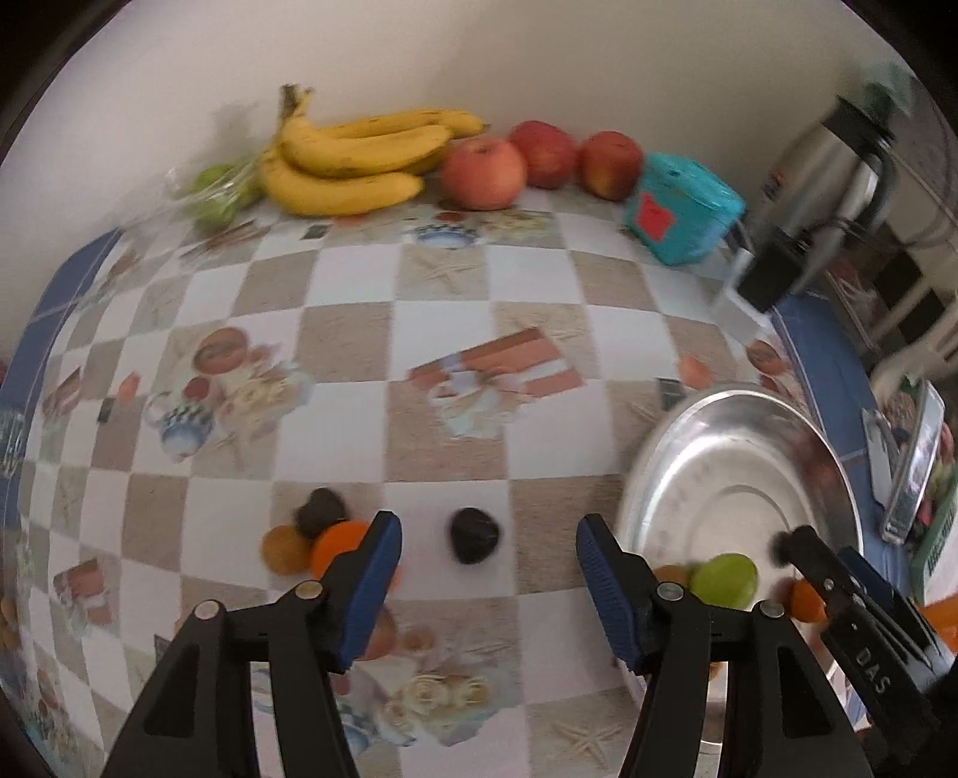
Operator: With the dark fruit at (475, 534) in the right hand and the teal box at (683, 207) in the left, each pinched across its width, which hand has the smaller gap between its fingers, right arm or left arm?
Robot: right arm
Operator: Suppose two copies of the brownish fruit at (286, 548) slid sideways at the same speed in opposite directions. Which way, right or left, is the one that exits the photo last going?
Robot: right
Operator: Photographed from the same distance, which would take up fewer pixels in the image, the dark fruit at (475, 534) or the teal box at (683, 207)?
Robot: the dark fruit
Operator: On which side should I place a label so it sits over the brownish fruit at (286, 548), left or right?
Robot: left
